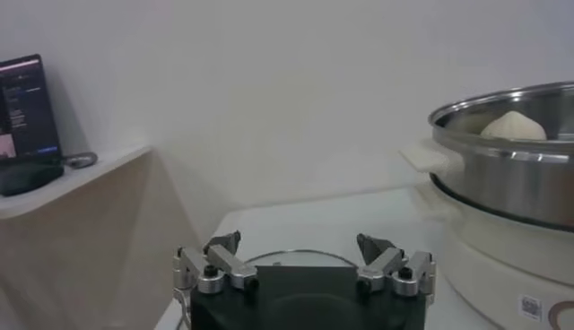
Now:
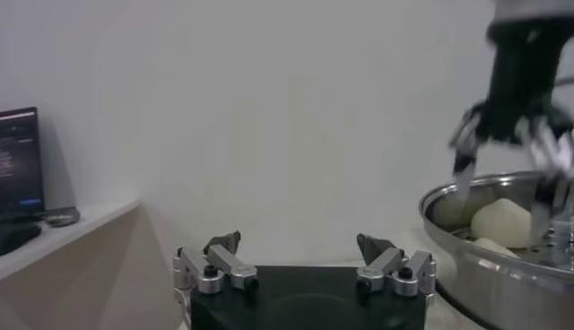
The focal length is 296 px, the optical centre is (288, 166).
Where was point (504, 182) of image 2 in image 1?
[514, 98]
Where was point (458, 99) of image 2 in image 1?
[470, 25]
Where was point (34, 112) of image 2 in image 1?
[38, 60]
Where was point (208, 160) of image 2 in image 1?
[216, 101]
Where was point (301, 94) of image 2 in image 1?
[307, 27]
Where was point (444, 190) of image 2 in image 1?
[454, 107]
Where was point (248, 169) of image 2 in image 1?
[257, 108]
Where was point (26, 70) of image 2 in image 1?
[23, 15]
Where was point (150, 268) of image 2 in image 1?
[167, 211]
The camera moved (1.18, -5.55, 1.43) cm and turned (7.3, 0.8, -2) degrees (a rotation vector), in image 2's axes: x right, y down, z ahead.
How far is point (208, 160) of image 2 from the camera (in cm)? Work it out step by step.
In image 1: (216, 101)
Lens distortion: small
Without the rotation = (216, 101) rotated by (-7.3, -0.8, 2) degrees = (215, 137)
Shift in y = 137 - 160 = -23 px
Pixels from centre = 137 - 166 = -29 px
Depth = (focal length * move down - pixels from centre * move ahead) / shift = (296 * (-5.55) - (-29) * 1.43) / (-23) = (-1642.8 - (-41.47)) / (-23) = -1601.33 / (-23) = 69.6 cm
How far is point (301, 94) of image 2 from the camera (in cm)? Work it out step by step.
In image 1: (307, 27)
Lens distortion: small
Without the rotation = (307, 27) rotated by (-7.3, -0.8, 2) degrees = (306, 71)
Shift in y = 71 - 94 = -23 px
Pixels from centre = 71 - 166 = -95 px
Depth = (focal length * move down - pixels from centre * move ahead) / shift = (296 * (-5.55) - (-95) * 1.43) / (-23) = (-1642.8 - (-135.85)) / (-23) = -1506.95 / (-23) = 65.5 cm
